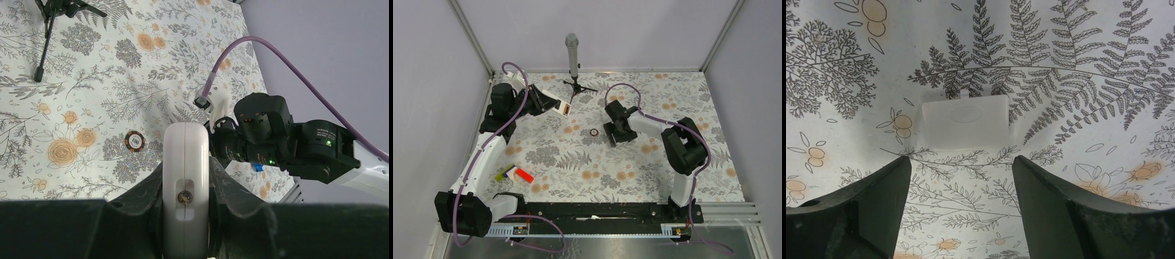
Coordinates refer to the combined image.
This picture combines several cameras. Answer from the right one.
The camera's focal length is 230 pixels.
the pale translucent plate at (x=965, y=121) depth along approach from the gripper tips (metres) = 0.01
